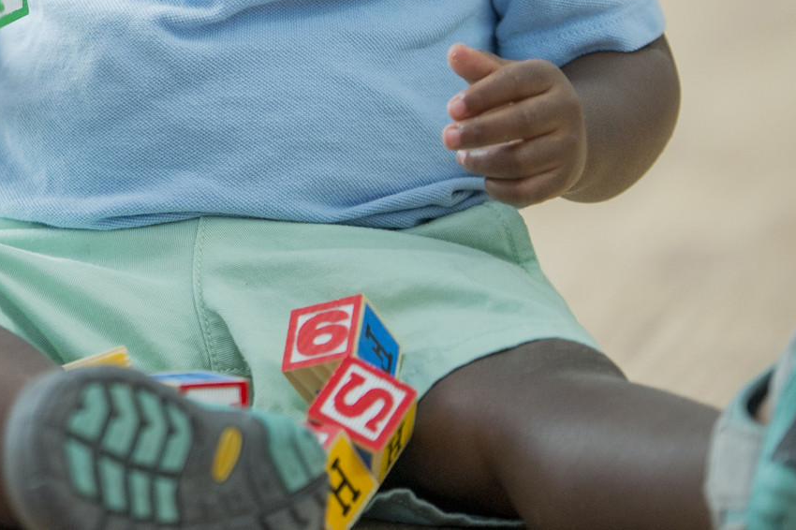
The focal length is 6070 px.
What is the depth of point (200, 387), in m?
2.049
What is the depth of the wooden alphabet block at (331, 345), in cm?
207.0
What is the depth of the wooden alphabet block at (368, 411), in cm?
204.7
